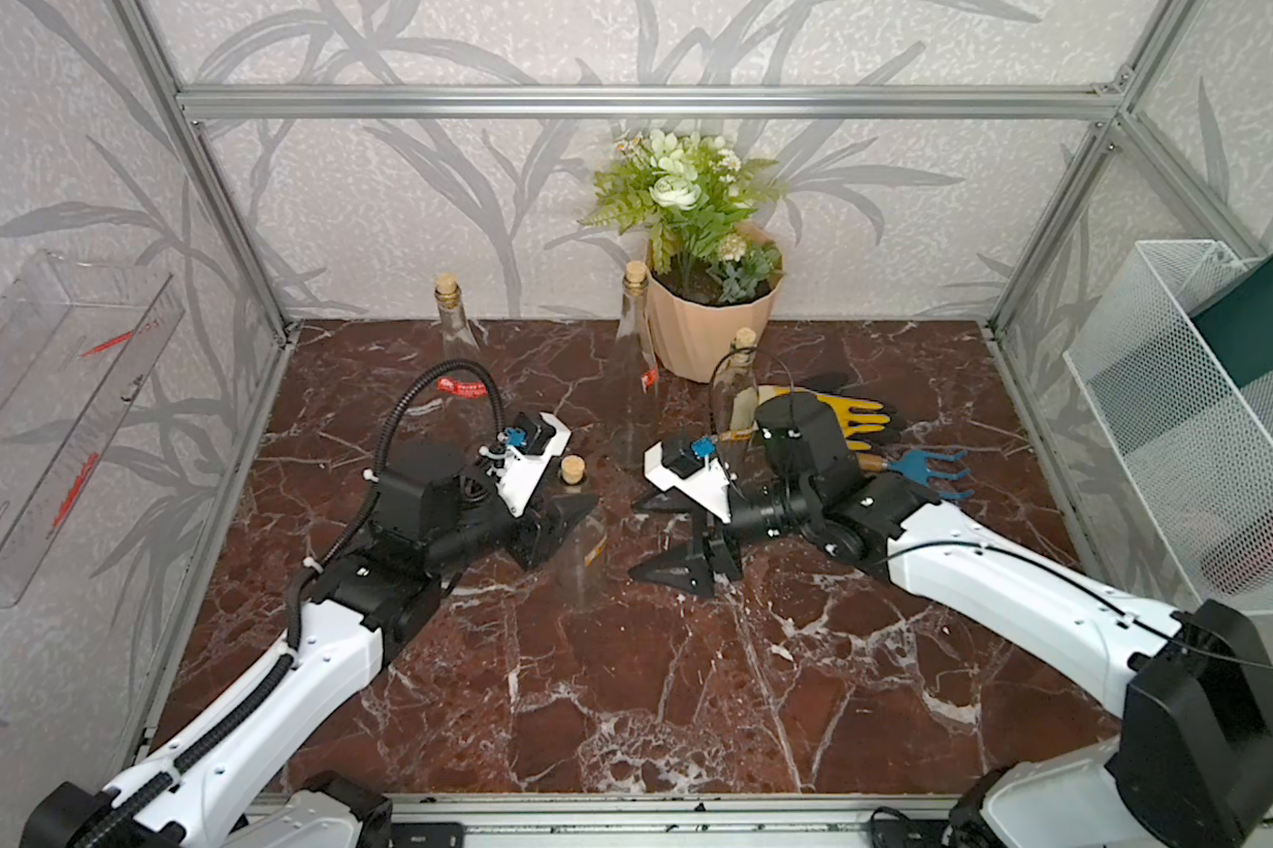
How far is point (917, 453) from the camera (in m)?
1.074
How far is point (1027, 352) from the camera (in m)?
1.219
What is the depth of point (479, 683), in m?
0.868
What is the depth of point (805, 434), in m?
0.627
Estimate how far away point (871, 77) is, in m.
0.970
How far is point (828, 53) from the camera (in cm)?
93.9
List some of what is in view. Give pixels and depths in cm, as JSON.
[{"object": "dark green card", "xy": [1262, 320], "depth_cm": 73.9}, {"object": "pink flower pot", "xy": [692, 339], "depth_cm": 105.7}, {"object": "green artificial plant", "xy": [697, 200], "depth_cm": 96.4}]
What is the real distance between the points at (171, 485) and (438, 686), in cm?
45.2
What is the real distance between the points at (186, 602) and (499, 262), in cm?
64.0
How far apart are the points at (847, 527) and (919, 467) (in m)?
0.511
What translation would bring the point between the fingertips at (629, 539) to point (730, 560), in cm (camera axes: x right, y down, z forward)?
8.8, 0.6, -6.7
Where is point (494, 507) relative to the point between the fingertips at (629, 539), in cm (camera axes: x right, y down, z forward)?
-12.4, -4.1, -5.9
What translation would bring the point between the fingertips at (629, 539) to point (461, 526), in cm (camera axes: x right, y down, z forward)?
-14.9, -2.7, -8.1
